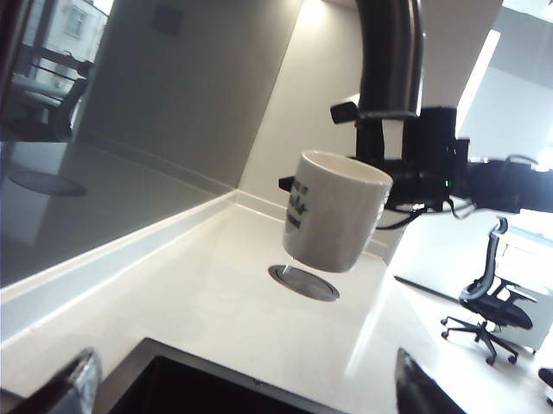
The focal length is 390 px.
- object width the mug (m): 0.08
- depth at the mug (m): 0.33
